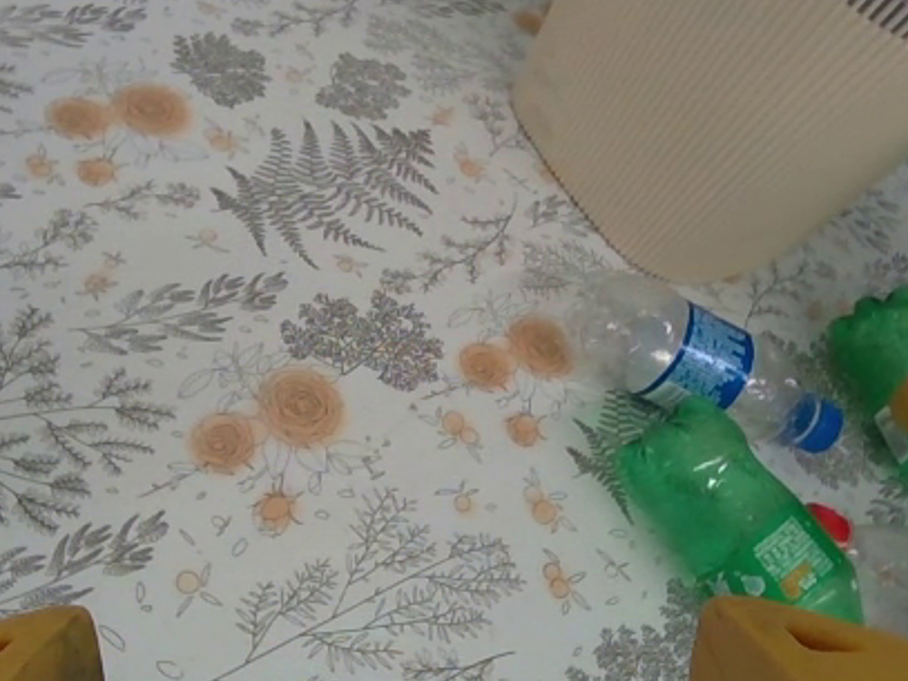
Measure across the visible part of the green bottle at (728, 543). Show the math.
Physical size ~ 6.0 cm
Edge pixels: (691, 574), (791, 492)
Size in the image = sqrt((791 - 691)**2 + (574 - 492)**2) = 129 px
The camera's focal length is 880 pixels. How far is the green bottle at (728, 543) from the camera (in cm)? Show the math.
Distance = focal length * physical size / size in the image = 880 * 6.0 / 129 = 40.9 cm
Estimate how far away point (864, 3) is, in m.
0.384
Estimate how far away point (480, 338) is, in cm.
47.4
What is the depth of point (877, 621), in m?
0.439
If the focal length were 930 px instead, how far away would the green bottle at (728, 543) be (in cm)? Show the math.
Distance = focal length * physical size / size in the image = 930 * 6.0 / 129 = 43.3 cm
